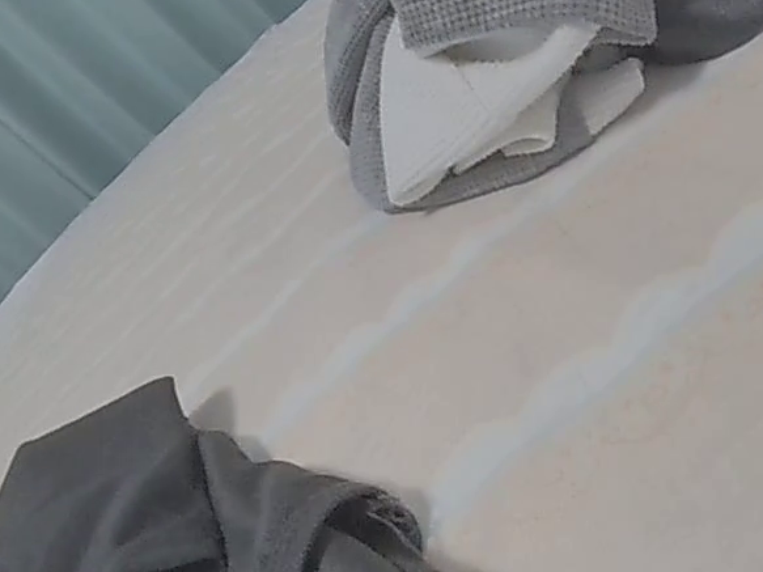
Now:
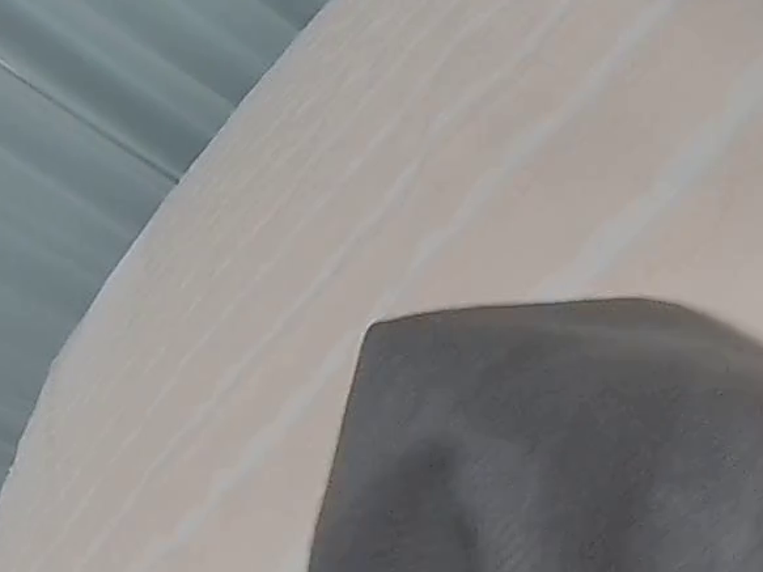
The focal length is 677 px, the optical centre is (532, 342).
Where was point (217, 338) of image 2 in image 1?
[66, 361]
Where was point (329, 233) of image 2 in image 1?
[141, 296]
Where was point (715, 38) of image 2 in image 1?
[333, 213]
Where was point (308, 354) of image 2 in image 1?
[104, 385]
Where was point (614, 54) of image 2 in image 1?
[298, 207]
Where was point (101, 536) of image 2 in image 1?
out of view
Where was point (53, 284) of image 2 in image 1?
out of view
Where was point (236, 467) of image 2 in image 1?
hidden
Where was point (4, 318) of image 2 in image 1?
out of view
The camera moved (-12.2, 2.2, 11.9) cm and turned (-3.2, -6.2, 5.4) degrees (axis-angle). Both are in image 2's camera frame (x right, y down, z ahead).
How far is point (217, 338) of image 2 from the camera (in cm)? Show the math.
Match in image 1: (66, 361)
Lens distortion: too large to triangulate
Estimated depth ≈ 38.6 cm
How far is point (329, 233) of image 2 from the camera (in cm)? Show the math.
Match in image 1: (141, 296)
Lens distortion: too large to triangulate
Estimated depth ≈ 33.5 cm
